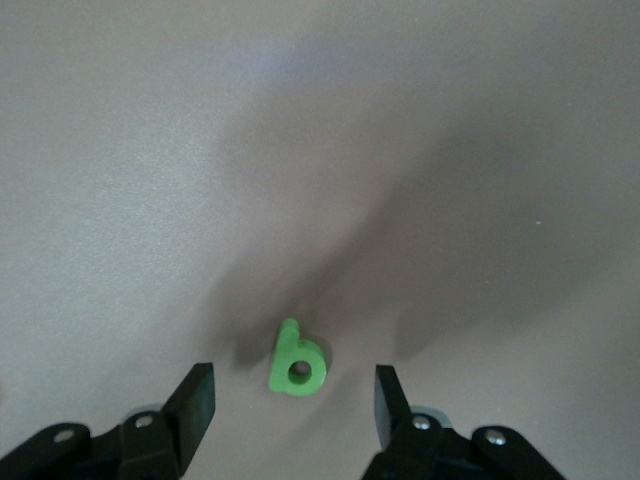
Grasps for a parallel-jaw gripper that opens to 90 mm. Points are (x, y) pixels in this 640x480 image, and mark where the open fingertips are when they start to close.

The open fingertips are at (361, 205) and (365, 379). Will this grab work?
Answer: No

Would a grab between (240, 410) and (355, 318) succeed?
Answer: Yes

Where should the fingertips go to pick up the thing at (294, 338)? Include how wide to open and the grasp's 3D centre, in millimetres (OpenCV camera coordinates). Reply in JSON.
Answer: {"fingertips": [[248, 351], [350, 358]], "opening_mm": 46, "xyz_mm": [-10, 51, 174]}

